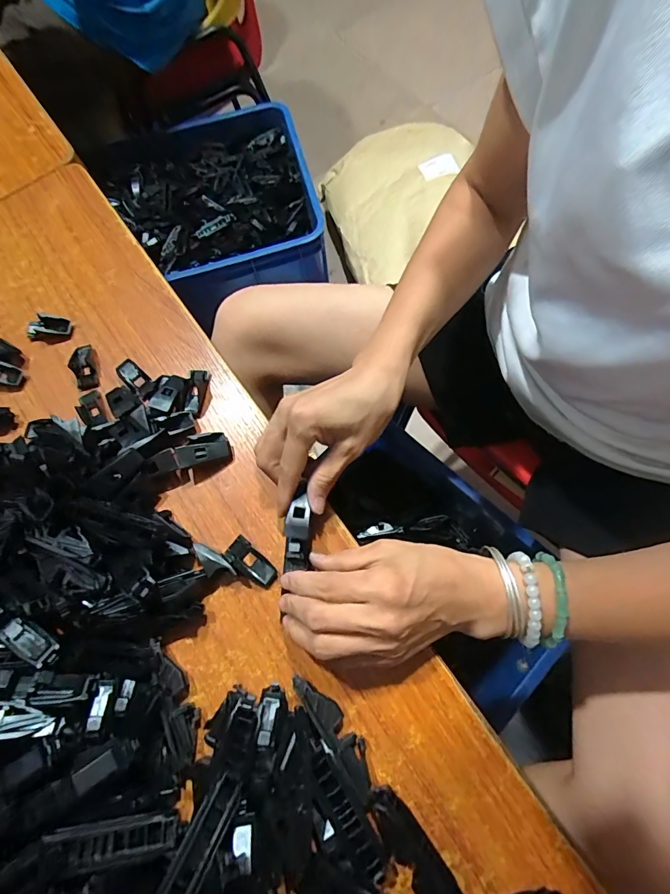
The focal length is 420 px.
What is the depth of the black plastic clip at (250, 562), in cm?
30.9
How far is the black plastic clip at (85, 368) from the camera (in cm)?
36.7
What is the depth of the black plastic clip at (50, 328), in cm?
37.8
